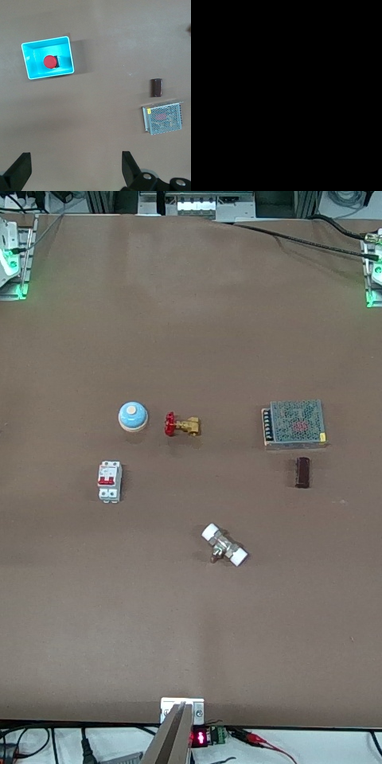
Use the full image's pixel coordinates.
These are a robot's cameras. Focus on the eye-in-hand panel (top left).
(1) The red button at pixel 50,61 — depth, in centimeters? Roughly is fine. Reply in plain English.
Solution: Measured from the camera, the red button at pixel 50,61 is 44 centimeters away.
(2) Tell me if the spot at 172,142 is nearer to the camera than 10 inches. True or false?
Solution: false
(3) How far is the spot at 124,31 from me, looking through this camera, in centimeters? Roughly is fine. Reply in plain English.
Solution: In camera coordinates, the spot at 124,31 has a depth of 51 centimeters.
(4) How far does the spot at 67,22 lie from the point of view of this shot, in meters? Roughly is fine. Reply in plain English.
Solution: The spot at 67,22 lies at roughly 0.50 meters from the camera.
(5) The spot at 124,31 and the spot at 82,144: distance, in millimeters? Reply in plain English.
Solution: The distance from the spot at 124,31 to the spot at 82,144 is 430 millimeters.
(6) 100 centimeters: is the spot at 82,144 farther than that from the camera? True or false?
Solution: false
